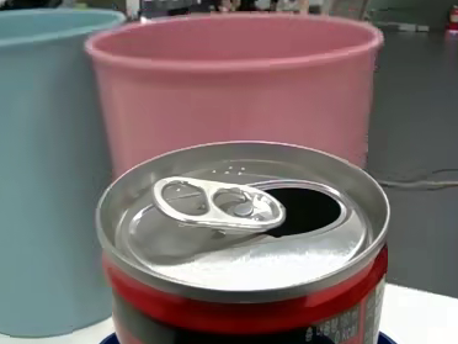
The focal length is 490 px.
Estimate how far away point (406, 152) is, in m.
2.84
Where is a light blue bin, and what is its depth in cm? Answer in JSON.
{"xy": [31, 153], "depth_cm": 30.5}
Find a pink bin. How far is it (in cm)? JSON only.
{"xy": [320, 83], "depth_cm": 21.5}
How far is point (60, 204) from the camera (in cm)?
32.8
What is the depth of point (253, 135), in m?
0.22
